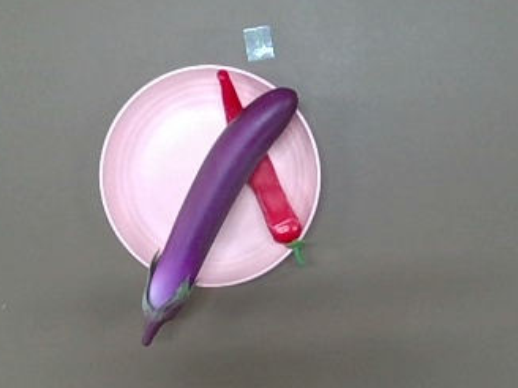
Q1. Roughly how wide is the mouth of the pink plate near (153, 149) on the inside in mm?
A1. ~185 millimetres.

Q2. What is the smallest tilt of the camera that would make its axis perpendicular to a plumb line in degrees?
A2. ~86 degrees.

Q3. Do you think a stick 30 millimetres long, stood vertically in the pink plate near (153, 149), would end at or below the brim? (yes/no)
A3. No.

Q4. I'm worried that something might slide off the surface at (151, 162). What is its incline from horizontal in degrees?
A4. ~7 degrees.

